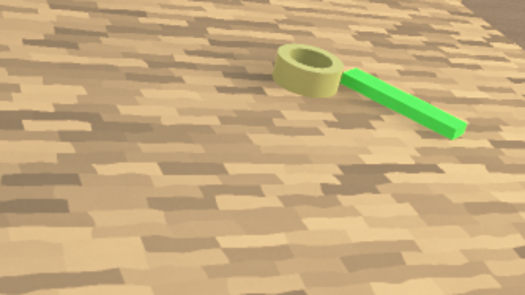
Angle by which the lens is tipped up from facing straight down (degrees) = 62
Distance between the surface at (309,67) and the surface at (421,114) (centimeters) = 8.5
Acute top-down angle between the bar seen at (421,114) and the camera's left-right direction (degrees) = 38
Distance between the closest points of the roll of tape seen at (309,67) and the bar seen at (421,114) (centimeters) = 0.6
